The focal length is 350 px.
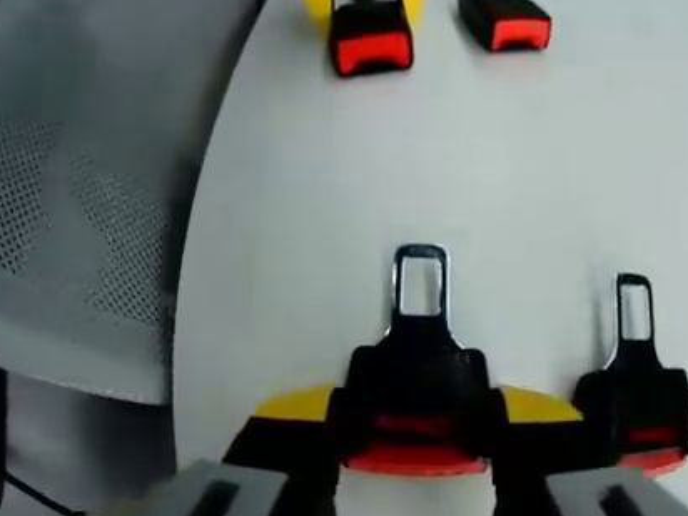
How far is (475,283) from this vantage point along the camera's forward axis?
5.51 inches

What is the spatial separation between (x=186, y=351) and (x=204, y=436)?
1.60 inches

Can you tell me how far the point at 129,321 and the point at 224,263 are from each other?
6.1 centimetres

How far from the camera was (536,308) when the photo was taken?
0.130 m

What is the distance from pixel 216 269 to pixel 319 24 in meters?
0.174

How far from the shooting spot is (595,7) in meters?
0.213

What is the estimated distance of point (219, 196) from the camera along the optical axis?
18.4 cm

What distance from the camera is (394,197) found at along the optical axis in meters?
0.163

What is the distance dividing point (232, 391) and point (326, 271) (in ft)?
0.224

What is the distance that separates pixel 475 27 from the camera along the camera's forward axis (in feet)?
0.651

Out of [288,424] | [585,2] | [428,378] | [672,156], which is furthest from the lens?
[585,2]

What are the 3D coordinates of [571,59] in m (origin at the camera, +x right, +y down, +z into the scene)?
(0.158, -0.143, 0.184)

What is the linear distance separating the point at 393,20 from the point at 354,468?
0.756 feet

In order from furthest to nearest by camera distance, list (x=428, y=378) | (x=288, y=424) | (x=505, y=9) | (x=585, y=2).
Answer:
(x=585, y=2) > (x=505, y=9) > (x=428, y=378) > (x=288, y=424)

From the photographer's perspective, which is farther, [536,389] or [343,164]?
[343,164]

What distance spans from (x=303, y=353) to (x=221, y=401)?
0.045 meters

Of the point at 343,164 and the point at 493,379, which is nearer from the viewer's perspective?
the point at 493,379

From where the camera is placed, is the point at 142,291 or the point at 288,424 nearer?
the point at 288,424

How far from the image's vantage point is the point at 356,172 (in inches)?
6.82

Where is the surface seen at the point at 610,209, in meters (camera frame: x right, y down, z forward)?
(0.131, -0.023, 0.138)

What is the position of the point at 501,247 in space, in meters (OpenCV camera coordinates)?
(0.068, -0.004, 0.143)

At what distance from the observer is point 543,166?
0.509 ft

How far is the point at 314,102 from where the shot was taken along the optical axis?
200mm
